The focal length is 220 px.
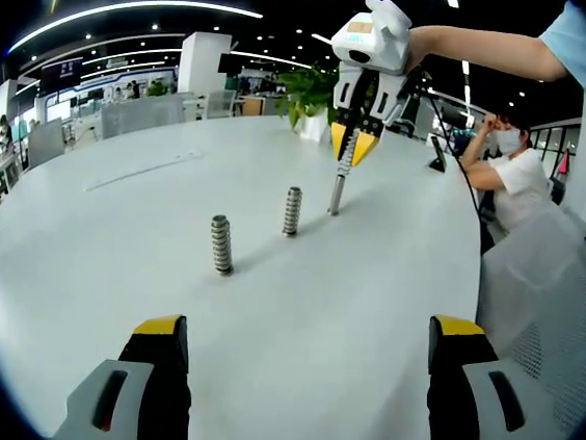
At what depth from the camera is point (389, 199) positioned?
38.5 cm

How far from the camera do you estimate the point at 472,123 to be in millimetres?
3570

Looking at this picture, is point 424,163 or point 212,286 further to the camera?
point 424,163

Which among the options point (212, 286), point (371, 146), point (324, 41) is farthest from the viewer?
point (324, 41)

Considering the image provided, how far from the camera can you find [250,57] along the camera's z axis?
15.886 ft

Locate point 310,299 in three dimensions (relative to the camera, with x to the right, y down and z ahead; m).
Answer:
(0.014, 0.067, 0.179)

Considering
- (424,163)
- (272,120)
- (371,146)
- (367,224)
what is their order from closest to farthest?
(371,146) < (367,224) < (424,163) < (272,120)

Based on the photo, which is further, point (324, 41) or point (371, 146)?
point (324, 41)

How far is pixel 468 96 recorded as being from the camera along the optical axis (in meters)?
3.625

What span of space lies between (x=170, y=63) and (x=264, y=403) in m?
6.624

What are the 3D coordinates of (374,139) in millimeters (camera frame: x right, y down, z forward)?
(93, -93, 230)

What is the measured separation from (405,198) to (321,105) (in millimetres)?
396

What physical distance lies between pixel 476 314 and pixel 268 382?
224mm

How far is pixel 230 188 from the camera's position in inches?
13.33

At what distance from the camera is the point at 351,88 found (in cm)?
22.5

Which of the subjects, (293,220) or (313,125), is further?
(313,125)

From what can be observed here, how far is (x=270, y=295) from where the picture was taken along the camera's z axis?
0.177m

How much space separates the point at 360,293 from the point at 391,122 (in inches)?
7.53

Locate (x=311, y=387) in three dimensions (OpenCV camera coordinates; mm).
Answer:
(11, 109, 113)

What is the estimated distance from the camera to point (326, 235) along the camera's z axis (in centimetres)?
26.2

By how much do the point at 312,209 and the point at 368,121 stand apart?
0.144 metres

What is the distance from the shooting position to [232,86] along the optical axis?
3332 mm

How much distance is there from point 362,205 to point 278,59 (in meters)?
6.555
